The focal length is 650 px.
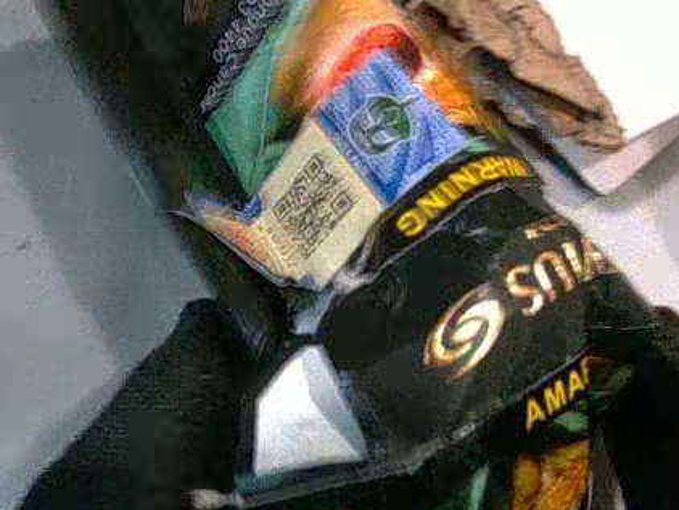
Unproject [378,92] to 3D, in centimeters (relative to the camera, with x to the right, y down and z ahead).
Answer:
(0.5, -2.1, 8.4)

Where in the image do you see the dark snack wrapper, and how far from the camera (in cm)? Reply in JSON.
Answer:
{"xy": [404, 380], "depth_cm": 6.9}

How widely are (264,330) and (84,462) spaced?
26mm

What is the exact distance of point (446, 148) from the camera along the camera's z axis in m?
0.080

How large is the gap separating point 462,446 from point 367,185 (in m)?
0.033

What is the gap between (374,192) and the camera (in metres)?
0.080

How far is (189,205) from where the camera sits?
91 mm

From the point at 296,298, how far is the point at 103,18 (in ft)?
0.178

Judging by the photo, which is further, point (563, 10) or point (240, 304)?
point (563, 10)

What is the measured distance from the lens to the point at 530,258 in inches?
2.82

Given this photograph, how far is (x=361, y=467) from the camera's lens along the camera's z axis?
68 mm

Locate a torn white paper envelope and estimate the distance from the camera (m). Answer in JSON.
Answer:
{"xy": [646, 8], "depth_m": 0.114}

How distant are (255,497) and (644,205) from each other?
8.8 centimetres

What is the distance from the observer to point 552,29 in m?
0.106

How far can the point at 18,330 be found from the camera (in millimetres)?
100

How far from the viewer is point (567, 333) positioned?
0.072 metres

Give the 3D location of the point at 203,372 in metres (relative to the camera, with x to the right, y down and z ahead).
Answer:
(-0.016, 0.014, 0.077)

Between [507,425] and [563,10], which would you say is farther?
[563,10]
